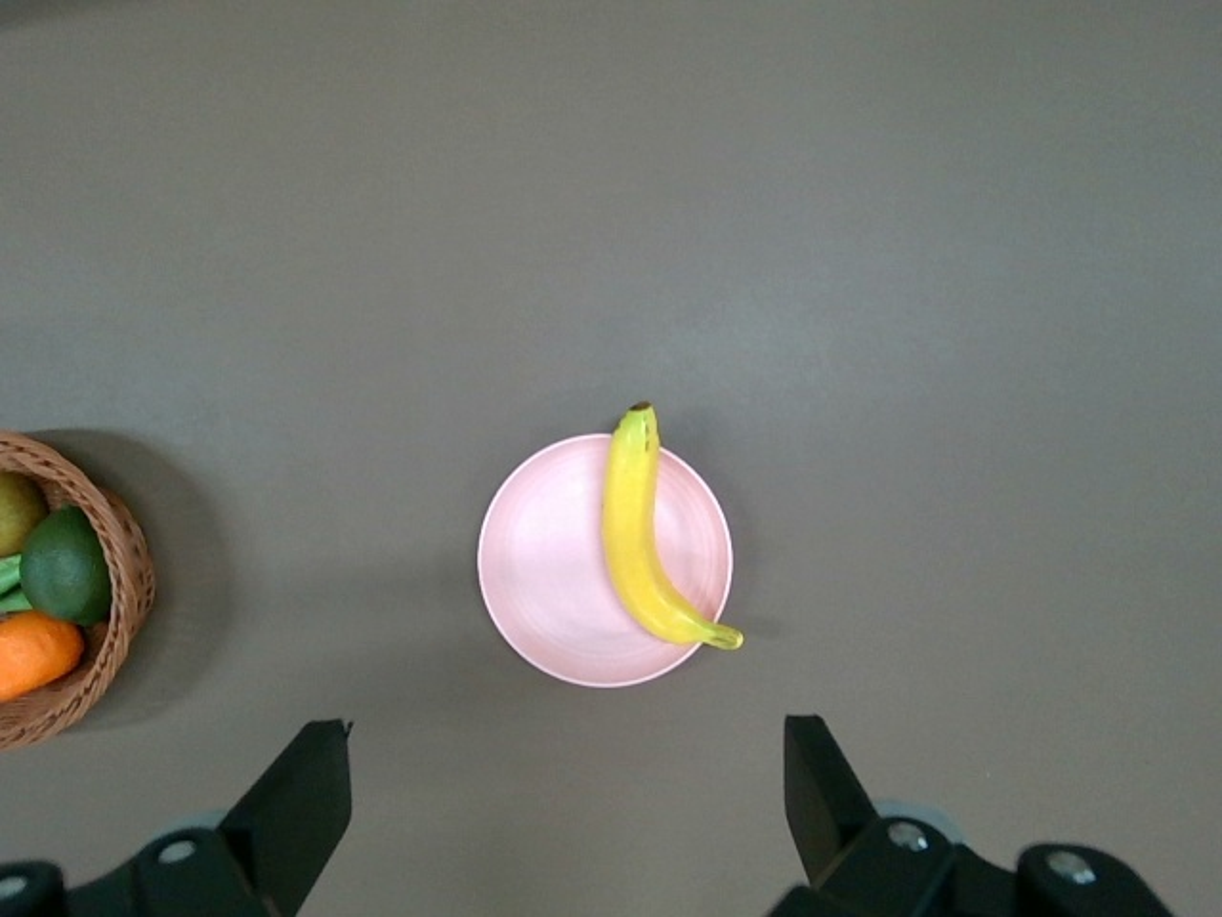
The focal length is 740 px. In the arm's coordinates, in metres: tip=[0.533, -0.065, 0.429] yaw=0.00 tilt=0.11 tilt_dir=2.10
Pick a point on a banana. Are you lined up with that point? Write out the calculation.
Banana: at (650, 535)
Where the gripper would land: (625, 528)
Error right in the image ≈ 0.019 m
Error up in the image ≈ -0.007 m
Image right, in the arm's axes = (cos(yaw), sin(yaw)) = (cos(0.00), sin(0.00)) = (1.000, 0.000)
Image up, in the arm's axes = (-sin(yaw), cos(yaw)) = (0.000, 1.000)
Move = error right · image right + error up · image up = 0.019 · (1.000, 0.000) + (-0.007) · (0.000, 1.000) = (0.019, -0.007) m
New position = tip + move = (0.533, -0.065) + (0.019, -0.007) = (0.552, -0.072) m
Length of the move = √(0.019² + (-0.007)²) = 0.02025 m
Lined up (within 0.02 m)? 0.02025 ≥ 0.02, so no
